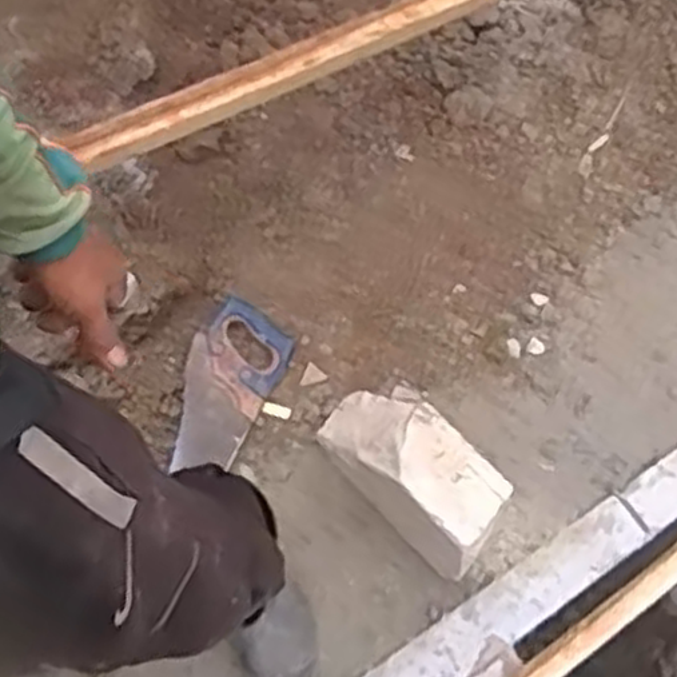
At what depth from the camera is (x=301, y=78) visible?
1176 millimetres

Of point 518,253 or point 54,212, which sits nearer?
point 54,212

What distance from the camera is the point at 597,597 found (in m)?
1.252

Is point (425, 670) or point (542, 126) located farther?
point (542, 126)

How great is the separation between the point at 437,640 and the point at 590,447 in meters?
0.340

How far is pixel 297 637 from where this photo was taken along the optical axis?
47.36 inches

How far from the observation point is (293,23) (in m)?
1.455

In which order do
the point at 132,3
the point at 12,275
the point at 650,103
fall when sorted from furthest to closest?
the point at 650,103 > the point at 132,3 > the point at 12,275

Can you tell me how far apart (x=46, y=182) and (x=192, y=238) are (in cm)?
72.4

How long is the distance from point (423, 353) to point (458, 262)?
15.3 cm

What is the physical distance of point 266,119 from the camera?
54.17 inches

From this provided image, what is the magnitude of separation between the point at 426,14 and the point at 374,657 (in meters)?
0.852

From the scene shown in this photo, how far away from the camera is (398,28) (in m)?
1.218

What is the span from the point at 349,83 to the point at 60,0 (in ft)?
1.479

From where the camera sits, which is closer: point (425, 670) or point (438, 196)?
point (425, 670)

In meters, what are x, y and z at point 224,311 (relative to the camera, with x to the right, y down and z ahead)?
(-0.162, -0.042, 1.329)

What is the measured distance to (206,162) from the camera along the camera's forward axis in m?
1.352

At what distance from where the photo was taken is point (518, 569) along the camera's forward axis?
127.0cm

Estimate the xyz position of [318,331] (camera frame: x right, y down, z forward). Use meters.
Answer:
(-0.029, -0.014, 1.369)

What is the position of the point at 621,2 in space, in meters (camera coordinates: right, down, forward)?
(0.494, -0.586, 1.535)

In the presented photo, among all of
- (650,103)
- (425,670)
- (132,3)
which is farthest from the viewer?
(650,103)

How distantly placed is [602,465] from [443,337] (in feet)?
0.935

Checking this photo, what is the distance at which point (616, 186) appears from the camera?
57.65 inches
